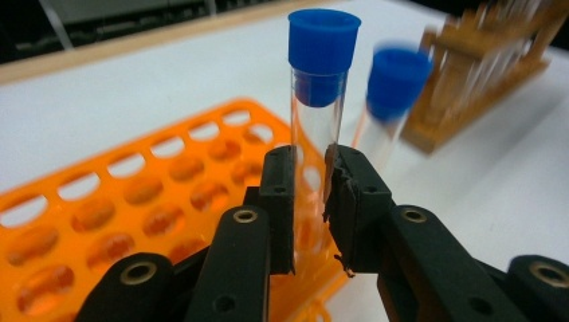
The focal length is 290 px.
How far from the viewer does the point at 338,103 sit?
0.065 metres

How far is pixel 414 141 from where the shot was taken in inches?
9.30

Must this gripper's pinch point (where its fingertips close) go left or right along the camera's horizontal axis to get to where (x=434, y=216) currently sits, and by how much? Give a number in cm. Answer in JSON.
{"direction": "right", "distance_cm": 2.8}

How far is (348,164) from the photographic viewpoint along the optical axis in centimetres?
8.9

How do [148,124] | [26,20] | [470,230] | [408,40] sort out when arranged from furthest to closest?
[26,20], [408,40], [148,124], [470,230]

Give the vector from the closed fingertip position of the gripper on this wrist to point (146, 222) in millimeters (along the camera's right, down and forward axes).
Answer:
(-70, 19, 13)

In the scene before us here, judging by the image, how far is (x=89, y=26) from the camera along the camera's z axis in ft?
5.616

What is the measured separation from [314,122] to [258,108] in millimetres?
125

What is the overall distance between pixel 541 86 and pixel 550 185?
16.8 centimetres

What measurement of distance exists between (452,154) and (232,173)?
0.606ft

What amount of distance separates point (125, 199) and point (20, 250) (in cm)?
4.1

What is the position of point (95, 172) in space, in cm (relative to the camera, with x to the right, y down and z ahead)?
(-9.4, 0.5, 14.5)

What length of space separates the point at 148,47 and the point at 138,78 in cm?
11.9

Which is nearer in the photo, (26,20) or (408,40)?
(408,40)

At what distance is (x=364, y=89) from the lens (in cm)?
30.1

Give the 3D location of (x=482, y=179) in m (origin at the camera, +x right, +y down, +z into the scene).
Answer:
(0.149, 0.013, 0.217)

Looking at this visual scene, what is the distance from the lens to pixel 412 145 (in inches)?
9.40

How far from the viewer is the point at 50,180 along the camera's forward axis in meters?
0.139

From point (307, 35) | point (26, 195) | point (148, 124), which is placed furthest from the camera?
point (148, 124)

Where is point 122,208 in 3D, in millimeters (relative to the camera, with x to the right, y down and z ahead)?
(-73, 21, 130)

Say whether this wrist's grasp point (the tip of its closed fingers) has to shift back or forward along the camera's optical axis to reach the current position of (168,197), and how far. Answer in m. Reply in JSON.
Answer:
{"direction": "forward", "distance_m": 0.022}

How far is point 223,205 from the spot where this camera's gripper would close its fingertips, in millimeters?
45

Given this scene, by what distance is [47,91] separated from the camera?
0.274 m

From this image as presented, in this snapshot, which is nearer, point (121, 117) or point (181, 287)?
point (181, 287)

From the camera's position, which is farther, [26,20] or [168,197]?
[26,20]

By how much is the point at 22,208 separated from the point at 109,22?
6.818 ft

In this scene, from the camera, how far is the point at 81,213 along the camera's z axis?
129mm
